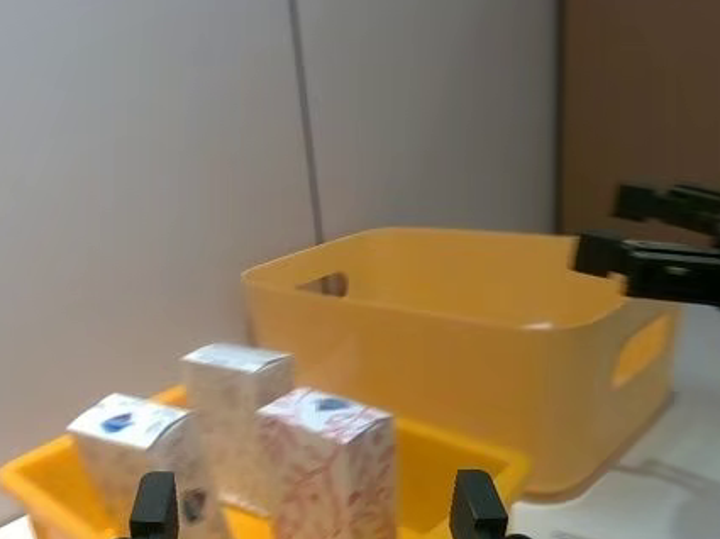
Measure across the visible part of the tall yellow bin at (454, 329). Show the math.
Actual span ≈ 31.1 cm
Edges: (310, 249), (654, 413)
Span in the image = √((654 - 310)² + (413 - 249)²) = 381 px
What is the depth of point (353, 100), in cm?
61.2
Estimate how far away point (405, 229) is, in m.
0.639
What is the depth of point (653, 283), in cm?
27.2
